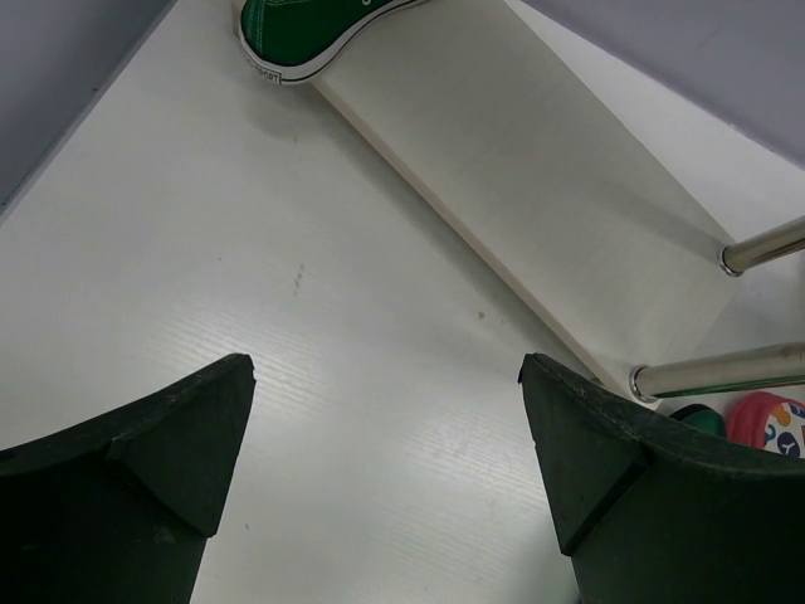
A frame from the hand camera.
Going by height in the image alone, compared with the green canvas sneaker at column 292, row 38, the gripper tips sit lower.
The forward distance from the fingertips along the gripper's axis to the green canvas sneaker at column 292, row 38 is 27.6 centimeters.
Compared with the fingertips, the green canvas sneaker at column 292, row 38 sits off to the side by 7.2 centimeters left.
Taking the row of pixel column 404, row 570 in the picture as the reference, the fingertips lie above it.
